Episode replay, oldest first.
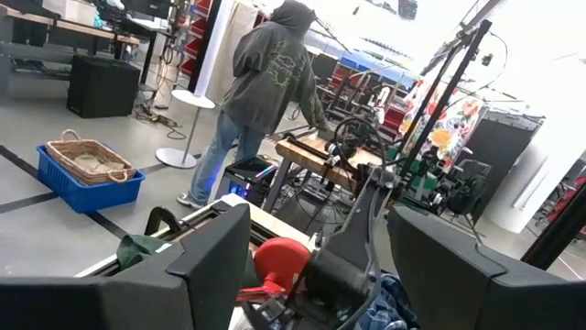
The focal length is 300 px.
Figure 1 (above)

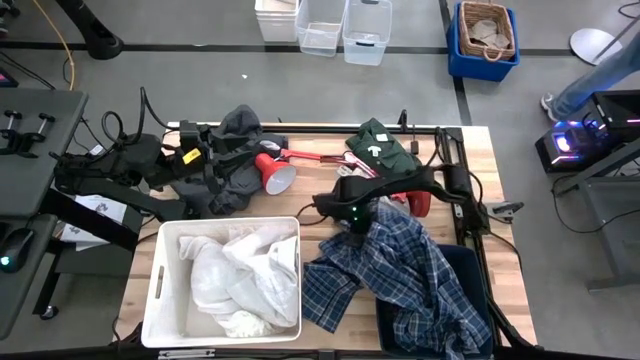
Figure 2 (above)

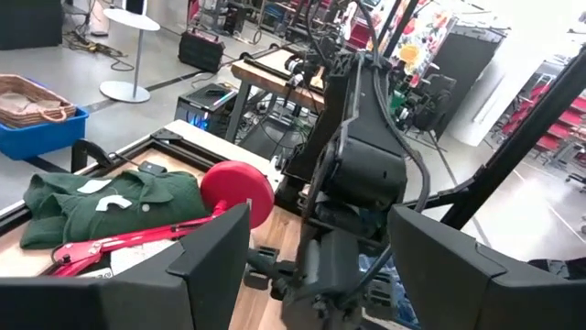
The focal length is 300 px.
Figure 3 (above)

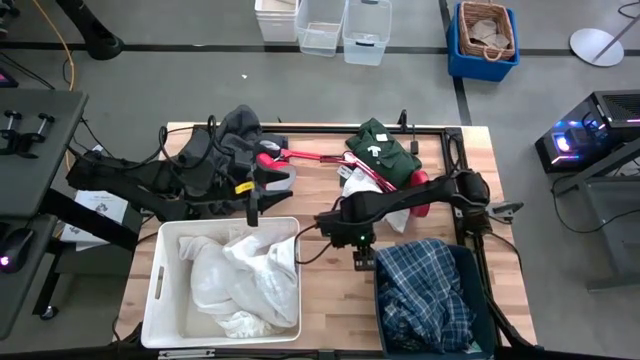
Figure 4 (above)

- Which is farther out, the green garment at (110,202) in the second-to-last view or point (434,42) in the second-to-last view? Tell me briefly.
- Point (434,42) in the second-to-last view is the more distant one.
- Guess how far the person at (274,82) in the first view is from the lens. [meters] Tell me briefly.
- The camera is 2.0 metres from the person at (274,82) in the first view.
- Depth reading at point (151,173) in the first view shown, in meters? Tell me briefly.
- The camera is 2.6 metres from point (151,173) in the first view shown.
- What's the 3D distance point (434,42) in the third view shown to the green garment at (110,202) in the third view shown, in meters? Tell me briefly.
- Best guess: 3.8 metres.
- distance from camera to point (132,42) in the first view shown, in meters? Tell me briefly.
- Depth: 3.4 metres.
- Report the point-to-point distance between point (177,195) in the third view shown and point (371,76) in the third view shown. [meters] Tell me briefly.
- About 0.4 metres apart.
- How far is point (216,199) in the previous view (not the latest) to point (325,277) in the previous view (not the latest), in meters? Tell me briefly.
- About 0.4 metres apart.
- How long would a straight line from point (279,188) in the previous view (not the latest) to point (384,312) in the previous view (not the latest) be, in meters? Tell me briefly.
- Looks like 0.4 metres.
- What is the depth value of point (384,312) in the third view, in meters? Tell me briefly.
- Around 0.3 metres.
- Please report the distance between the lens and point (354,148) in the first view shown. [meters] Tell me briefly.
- It's roughly 1.9 metres from the lens.
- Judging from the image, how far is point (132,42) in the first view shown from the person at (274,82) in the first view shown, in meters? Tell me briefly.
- roughly 2.4 metres
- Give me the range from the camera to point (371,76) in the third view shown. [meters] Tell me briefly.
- Maybe 0.4 metres.
